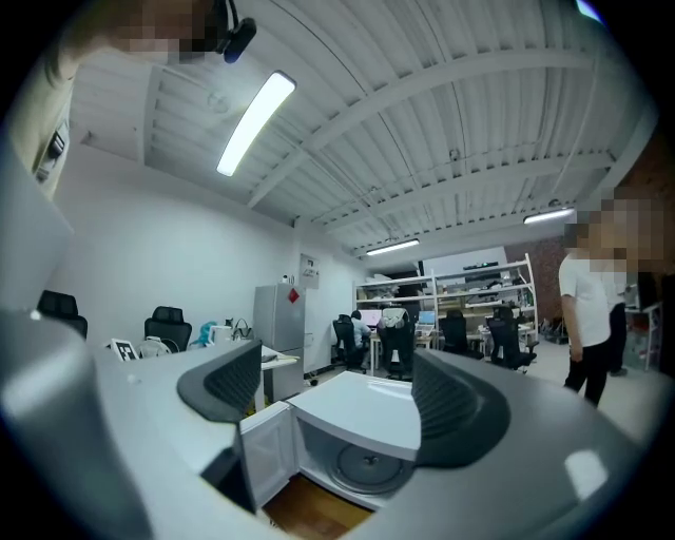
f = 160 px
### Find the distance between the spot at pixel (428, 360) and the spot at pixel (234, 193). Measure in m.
3.44 meters

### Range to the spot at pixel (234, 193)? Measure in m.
2.52 meters

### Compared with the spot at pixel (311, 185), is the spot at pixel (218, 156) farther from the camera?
No

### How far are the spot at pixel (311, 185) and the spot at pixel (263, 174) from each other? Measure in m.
0.83 meters

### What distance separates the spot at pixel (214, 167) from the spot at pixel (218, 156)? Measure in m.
0.25 meters

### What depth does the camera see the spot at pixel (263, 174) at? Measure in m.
2.23 meters

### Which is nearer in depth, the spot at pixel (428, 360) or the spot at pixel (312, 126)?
The spot at pixel (428, 360)

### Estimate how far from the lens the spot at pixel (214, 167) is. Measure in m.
1.92 meters

